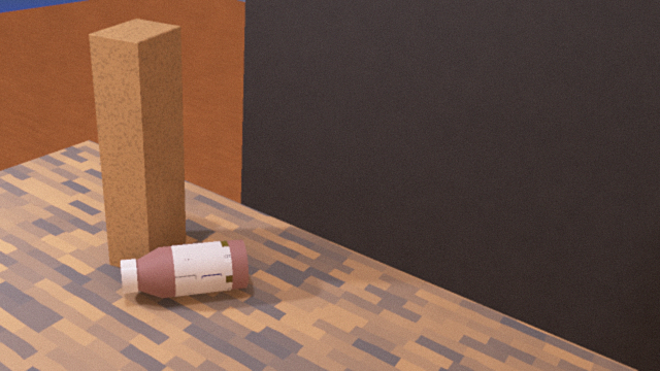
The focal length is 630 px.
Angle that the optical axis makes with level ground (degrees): 27°
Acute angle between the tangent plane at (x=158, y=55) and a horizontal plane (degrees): 90°
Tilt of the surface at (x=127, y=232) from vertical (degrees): 0°
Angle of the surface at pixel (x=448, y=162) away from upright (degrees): 0°
